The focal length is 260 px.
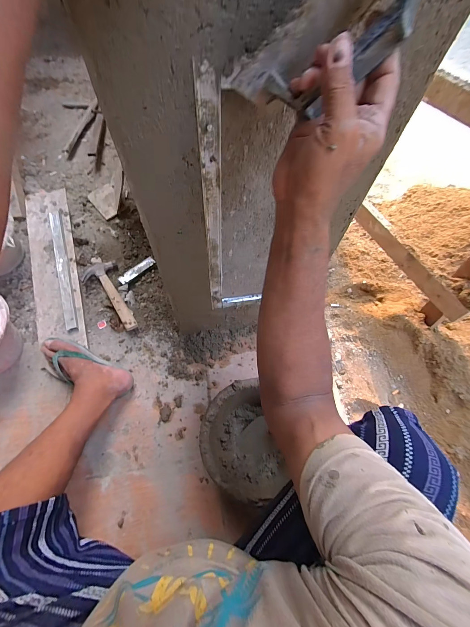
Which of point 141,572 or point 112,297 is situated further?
point 112,297

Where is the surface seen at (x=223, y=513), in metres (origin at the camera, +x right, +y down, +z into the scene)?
(-0.028, 0.487, 0.637)

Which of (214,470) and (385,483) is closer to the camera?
(385,483)

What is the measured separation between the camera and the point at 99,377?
68.4 centimetres

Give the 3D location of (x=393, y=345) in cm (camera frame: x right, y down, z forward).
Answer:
(51.9, 10.4, 85.8)

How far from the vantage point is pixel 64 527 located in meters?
0.53

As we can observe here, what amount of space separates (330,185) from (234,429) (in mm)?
635

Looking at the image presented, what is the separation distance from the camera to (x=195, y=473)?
67.9cm

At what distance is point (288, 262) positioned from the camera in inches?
11.33

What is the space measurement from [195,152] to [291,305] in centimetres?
24.8

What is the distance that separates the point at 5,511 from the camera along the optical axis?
45.7 centimetres

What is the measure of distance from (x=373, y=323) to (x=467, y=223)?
0.48 meters

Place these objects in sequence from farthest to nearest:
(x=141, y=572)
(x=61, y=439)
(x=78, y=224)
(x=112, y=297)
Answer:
(x=78, y=224)
(x=112, y=297)
(x=61, y=439)
(x=141, y=572)

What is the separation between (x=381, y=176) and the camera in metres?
1.79

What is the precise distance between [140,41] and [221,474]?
674 millimetres

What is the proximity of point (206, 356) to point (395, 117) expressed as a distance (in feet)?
2.24

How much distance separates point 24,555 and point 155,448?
29.7 centimetres

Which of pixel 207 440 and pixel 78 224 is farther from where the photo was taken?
pixel 78 224

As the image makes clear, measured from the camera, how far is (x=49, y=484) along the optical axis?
20.33 inches

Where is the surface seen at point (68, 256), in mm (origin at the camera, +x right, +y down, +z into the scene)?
(-544, -186, 854)

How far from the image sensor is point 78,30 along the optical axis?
0.24m

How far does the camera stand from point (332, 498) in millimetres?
247

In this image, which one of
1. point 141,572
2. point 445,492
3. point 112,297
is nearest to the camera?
point 445,492
